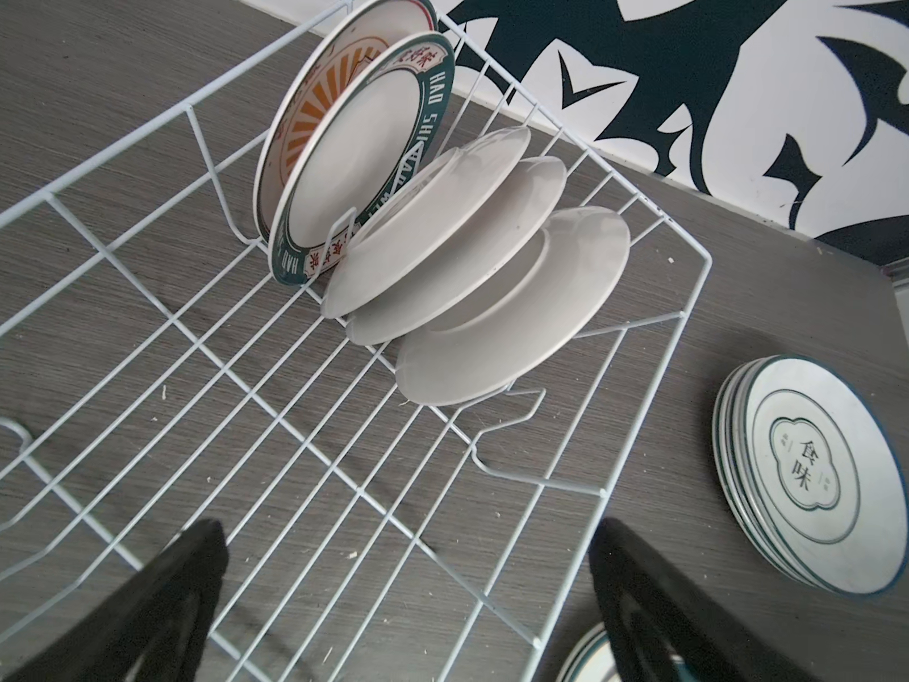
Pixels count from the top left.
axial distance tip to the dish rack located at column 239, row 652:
3 inches
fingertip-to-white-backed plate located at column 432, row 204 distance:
6 inches
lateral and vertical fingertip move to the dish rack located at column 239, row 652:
4 inches to the left / 8 inches down
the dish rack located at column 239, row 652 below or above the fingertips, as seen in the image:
below
